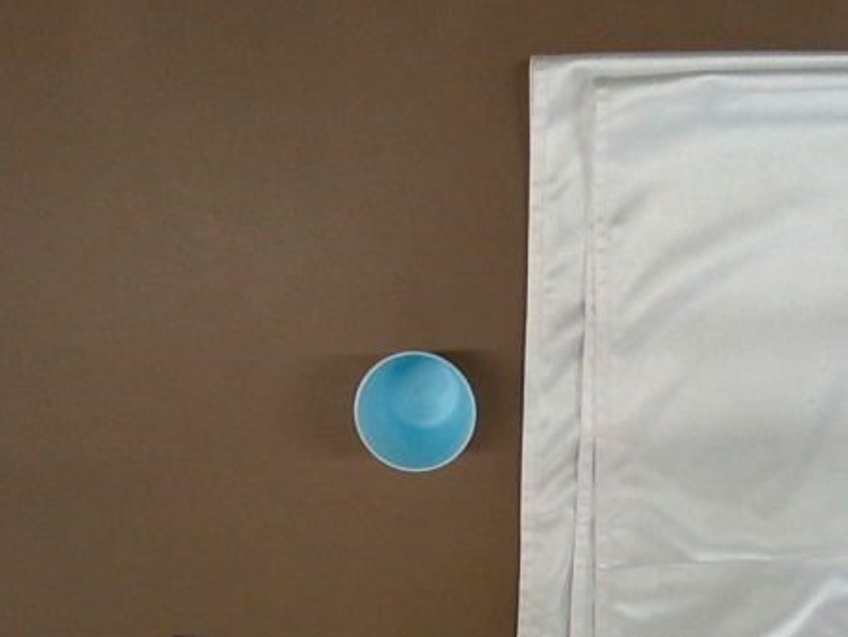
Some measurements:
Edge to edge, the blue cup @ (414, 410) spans 8.4 centimeters.
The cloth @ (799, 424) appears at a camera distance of 54.7 centimeters.
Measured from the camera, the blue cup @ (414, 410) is 54.1 centimeters away.
